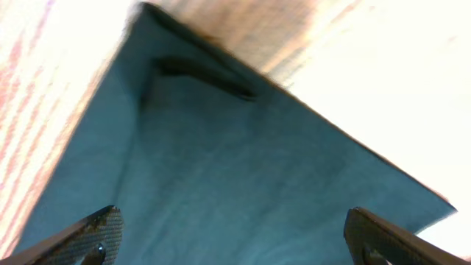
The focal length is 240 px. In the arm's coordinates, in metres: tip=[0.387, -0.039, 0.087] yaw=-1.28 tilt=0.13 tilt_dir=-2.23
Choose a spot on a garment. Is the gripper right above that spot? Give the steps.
Garment: at (234, 177)
Where the gripper would land: (224, 114)
Gap right in the picture ≈ 0.007 m
Gap up in the picture ≈ -0.061 m
Picture right, in the arm's axes = (cos(yaw), sin(yaw)) = (cos(-1.28), sin(-1.28)) = (0.287, -0.958)
Picture up, in the arm's axes = (-sin(yaw), cos(yaw)) = (0.958, 0.287)
Move = gap right × picture right + gap up × picture up = 0.007 × (0.287, -0.958) + (-0.061) × (0.958, 0.287) = (-0.056, -0.024) m
New position = tip + move = (0.387, -0.039) + (-0.056, -0.024) = (0.331, -0.063) m
Distance to move = √((-0.056)² + (-0.024)²) = 0.061 m
Lined up (within 0.02 m)? 0.061 ≥ 0.02, so no
